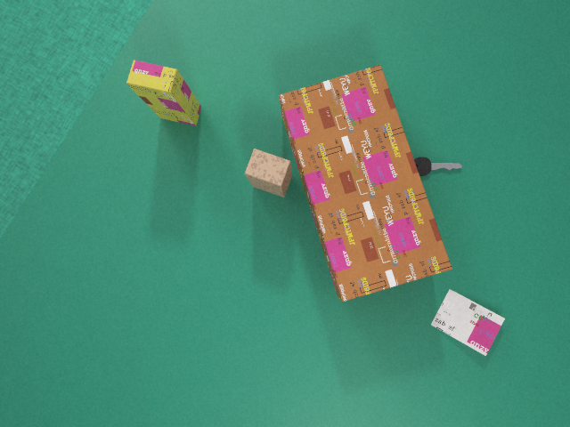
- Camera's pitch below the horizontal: 82°
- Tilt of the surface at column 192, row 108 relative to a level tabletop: 90°
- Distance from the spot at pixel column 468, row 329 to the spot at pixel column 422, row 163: 7.4 inches
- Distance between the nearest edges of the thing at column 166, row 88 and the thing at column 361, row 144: 3.8 inches
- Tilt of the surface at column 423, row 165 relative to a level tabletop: 0°
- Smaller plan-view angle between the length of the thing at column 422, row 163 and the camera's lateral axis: 2°
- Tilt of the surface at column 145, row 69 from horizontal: 0°
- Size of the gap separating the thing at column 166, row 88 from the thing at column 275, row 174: 3.6 inches
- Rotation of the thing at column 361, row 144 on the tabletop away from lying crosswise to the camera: 74°
